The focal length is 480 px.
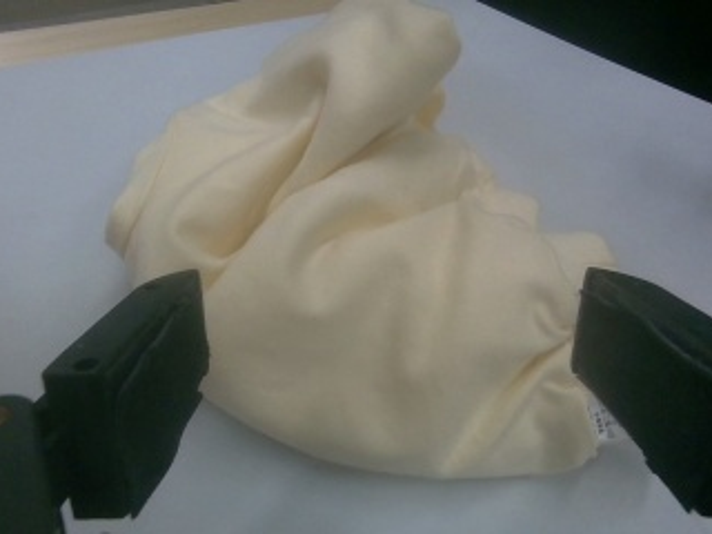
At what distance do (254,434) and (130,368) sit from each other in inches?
4.64

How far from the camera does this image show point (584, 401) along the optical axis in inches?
6.51

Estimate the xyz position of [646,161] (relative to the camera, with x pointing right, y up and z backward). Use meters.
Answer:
(0.230, 0.084, -0.386)

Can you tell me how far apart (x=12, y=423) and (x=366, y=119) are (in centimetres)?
14.7

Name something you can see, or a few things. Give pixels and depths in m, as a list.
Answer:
- cloth [350, 245]: 0.166 m

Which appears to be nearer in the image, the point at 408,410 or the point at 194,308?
the point at 194,308

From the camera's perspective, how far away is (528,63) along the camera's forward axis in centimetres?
48.3

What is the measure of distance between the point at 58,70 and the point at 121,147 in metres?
0.101

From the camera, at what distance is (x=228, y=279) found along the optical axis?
0.156 metres

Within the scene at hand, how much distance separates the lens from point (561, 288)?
0.163 m

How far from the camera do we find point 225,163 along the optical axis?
18.3cm

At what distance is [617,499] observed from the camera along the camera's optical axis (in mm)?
186

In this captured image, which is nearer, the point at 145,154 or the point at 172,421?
the point at 172,421

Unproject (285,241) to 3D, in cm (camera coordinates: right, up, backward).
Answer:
(-2.3, 0.8, -16.0)

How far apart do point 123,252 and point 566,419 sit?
174 millimetres

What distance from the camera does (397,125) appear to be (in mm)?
205

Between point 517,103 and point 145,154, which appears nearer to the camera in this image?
point 145,154

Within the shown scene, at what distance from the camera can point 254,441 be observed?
6.84 inches
